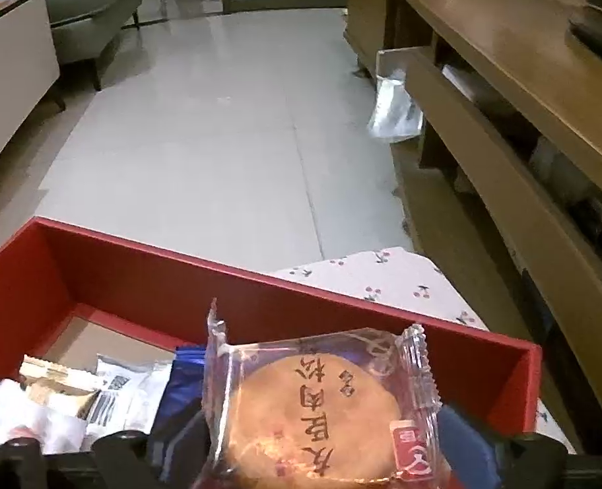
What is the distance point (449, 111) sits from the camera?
50.0 cm

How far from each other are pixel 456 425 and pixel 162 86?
1.48 m

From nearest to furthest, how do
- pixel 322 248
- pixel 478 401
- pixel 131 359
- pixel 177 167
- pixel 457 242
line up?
pixel 478 401, pixel 131 359, pixel 457 242, pixel 322 248, pixel 177 167

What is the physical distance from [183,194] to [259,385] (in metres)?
0.84

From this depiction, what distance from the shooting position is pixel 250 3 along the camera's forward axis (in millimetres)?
2230

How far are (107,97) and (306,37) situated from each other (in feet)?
2.63

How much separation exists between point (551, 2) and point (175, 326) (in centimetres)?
72.2

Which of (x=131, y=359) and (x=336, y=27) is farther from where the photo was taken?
(x=336, y=27)

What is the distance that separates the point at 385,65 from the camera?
847 mm

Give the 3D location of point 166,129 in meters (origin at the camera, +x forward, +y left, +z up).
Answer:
(1.160, 0.331, 0.286)

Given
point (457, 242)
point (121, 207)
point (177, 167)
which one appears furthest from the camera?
point (177, 167)

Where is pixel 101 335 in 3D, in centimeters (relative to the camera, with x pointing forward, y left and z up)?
(28.1, 12.3, -5.3)

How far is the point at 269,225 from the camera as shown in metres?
0.84

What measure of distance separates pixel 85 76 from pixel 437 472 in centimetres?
176.5

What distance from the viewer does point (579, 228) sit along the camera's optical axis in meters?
0.32

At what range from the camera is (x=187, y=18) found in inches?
85.60

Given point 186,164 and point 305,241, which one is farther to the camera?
point 186,164

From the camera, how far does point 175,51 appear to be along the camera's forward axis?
5.623 ft

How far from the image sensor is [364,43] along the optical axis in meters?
1.17

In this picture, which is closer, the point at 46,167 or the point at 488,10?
the point at 488,10

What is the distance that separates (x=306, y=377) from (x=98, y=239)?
166 millimetres

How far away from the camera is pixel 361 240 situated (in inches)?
31.46

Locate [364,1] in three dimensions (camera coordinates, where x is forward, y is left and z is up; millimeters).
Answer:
(1116, -150, 609)
